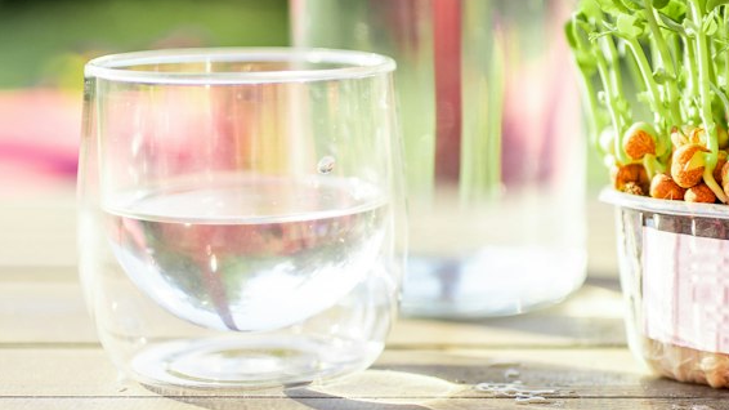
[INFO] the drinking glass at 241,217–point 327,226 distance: 1 inch
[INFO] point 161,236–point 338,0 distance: 6 inches
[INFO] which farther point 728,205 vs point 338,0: Point 338,0
